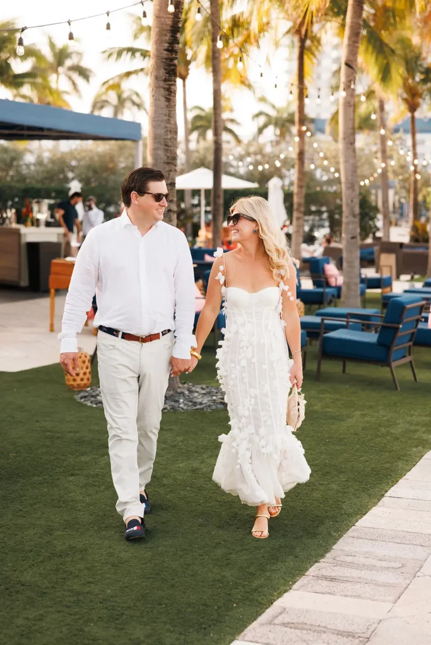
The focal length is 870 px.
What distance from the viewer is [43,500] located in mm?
4969

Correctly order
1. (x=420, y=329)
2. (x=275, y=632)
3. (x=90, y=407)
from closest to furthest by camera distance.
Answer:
(x=275, y=632), (x=90, y=407), (x=420, y=329)

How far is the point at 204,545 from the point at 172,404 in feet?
10.8

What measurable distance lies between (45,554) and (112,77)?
31.6 metres

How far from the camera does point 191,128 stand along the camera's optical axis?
53.9 meters

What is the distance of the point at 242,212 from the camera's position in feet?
14.3

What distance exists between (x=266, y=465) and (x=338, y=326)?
563 cm

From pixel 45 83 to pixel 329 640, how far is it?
40.2m

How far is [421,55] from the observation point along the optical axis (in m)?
31.3

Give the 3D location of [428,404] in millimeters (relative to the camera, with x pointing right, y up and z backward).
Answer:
(1939, -749, -7902)

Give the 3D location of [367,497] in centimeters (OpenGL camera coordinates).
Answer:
(90, -104, -516)

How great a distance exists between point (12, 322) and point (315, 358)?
16.4 ft

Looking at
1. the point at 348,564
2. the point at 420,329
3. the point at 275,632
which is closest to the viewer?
the point at 275,632

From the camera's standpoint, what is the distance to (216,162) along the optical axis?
709 inches

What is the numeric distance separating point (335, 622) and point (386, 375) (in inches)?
242

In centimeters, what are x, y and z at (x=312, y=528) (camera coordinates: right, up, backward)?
(51, -109, -459)

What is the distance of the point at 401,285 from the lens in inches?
826

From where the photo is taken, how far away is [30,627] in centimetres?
334

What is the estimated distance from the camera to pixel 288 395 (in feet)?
15.4

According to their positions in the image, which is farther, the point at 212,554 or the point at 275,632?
the point at 212,554

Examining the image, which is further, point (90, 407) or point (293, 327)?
point (90, 407)

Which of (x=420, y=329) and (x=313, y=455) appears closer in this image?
(x=313, y=455)

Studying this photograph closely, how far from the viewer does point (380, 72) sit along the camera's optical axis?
2014 cm
